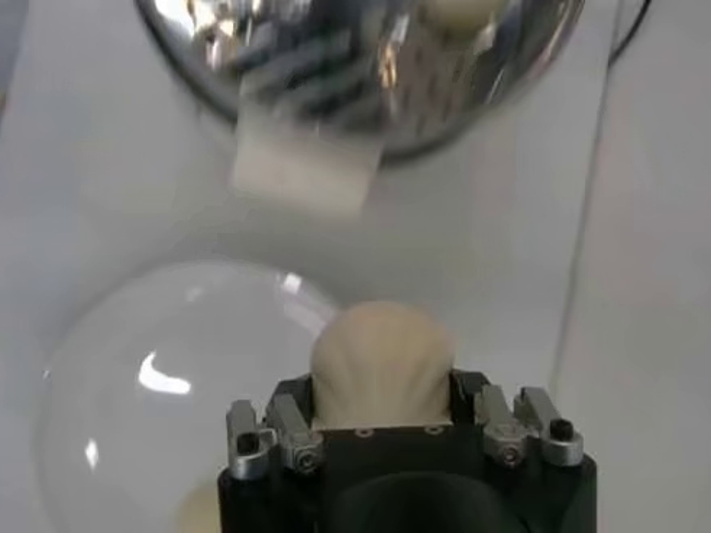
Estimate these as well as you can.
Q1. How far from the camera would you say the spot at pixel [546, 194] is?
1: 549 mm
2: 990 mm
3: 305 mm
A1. 1

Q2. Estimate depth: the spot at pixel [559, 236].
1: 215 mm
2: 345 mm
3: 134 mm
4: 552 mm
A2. 4

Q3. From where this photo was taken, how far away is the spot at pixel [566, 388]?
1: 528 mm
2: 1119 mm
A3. 1

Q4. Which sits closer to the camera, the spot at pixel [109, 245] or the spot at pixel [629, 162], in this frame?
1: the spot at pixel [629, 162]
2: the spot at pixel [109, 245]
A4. 2

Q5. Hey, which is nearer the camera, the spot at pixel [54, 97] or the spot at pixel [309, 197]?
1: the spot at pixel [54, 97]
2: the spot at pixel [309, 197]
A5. 2

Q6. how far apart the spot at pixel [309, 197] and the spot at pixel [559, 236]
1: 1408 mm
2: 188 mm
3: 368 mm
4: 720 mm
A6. 3

